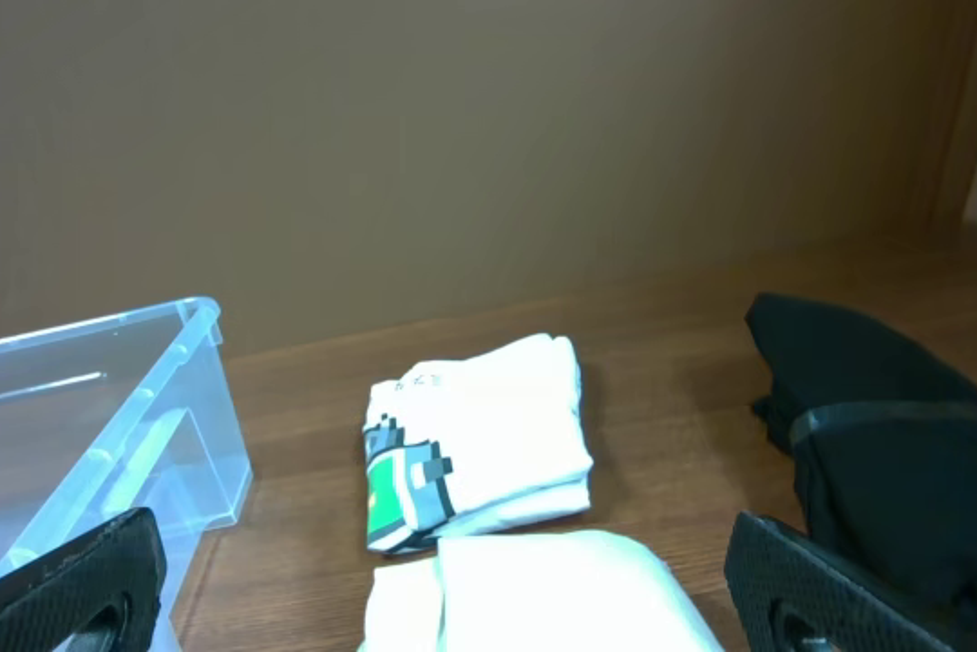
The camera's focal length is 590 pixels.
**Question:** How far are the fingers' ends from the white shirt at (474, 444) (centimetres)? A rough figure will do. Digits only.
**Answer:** 28

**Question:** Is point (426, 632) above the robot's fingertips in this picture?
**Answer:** no

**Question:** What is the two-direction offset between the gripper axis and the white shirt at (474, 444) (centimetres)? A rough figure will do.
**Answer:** right by 1 and down by 15

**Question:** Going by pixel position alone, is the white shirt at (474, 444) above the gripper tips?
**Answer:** yes

